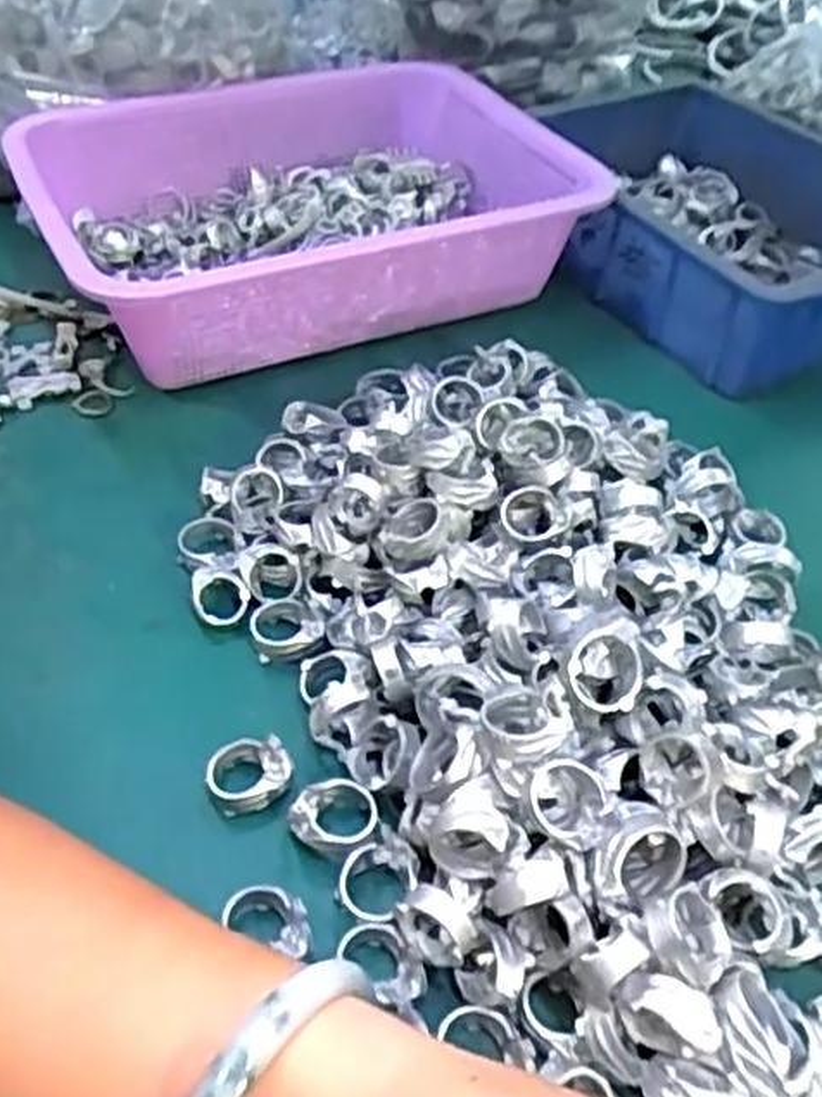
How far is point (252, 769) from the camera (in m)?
0.332
